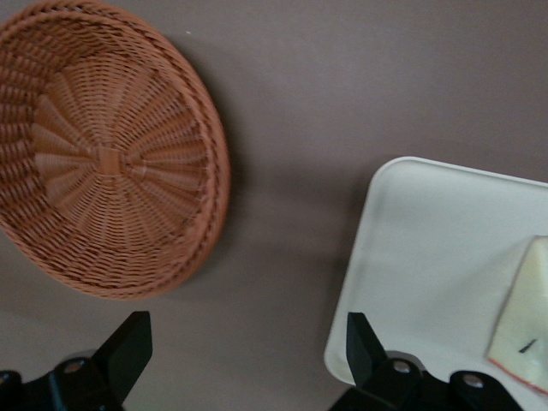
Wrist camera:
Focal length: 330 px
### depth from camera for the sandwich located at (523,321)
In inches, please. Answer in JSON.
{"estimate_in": 13.1}

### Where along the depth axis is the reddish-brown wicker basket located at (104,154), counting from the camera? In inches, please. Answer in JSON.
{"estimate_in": 14.3}

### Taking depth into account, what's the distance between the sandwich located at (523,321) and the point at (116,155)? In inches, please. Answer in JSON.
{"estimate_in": 17.9}

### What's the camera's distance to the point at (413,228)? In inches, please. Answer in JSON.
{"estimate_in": 13.0}

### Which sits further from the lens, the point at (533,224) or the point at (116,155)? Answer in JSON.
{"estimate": "point at (116,155)"}

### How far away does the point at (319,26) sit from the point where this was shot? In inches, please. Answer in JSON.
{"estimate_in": 11.8}

